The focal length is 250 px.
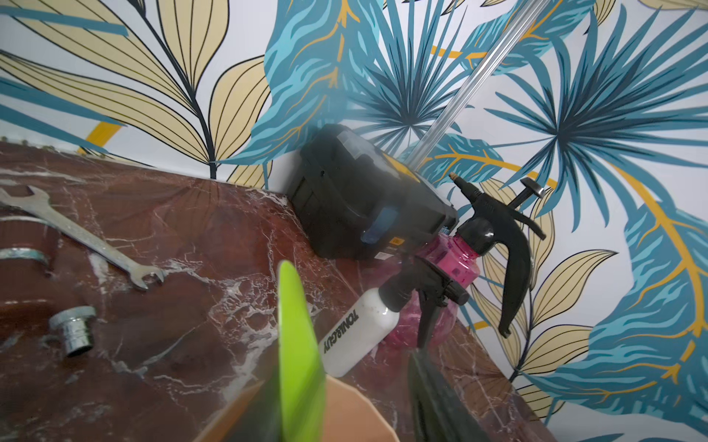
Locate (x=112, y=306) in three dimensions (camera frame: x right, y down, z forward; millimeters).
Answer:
(-209, 70, 214)

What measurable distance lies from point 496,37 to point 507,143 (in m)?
0.271

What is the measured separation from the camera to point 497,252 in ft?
2.149

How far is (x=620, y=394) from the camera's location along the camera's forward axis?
1.659 feet

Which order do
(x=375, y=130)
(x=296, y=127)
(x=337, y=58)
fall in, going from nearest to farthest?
1. (x=337, y=58)
2. (x=296, y=127)
3. (x=375, y=130)

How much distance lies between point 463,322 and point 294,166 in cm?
60.0

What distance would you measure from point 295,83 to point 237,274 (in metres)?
0.318

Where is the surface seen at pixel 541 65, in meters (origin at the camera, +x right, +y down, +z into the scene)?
(0.475, -0.368, 0.628)

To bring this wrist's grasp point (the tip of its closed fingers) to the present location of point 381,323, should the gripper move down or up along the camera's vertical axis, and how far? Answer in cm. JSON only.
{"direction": "down", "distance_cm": 5.2}

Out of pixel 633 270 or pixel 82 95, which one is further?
pixel 633 270

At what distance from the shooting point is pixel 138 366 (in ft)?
0.647

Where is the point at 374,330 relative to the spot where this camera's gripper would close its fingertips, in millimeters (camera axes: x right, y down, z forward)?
(22, 61, 171)

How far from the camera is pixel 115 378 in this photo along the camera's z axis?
18.5 cm

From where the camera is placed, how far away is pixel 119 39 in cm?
28.2

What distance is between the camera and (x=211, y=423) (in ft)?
0.653

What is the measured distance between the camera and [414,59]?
559 millimetres

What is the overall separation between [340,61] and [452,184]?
45.9 centimetres

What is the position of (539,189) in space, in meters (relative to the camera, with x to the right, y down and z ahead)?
(0.233, -0.036, 0.311)

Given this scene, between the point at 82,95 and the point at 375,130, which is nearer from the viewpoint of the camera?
the point at 82,95

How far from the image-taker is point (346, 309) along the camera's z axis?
0.399 meters

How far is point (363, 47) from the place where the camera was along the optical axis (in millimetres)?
466

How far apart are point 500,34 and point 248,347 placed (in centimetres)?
87.4

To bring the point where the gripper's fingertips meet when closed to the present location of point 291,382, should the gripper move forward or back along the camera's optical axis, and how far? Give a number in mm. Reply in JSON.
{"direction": "back", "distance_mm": 24}

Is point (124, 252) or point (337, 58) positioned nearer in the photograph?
point (124, 252)

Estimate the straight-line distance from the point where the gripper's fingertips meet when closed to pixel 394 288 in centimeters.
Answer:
17.3

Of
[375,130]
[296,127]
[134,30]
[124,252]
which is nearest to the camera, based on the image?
[124,252]

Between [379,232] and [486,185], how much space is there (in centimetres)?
40.3
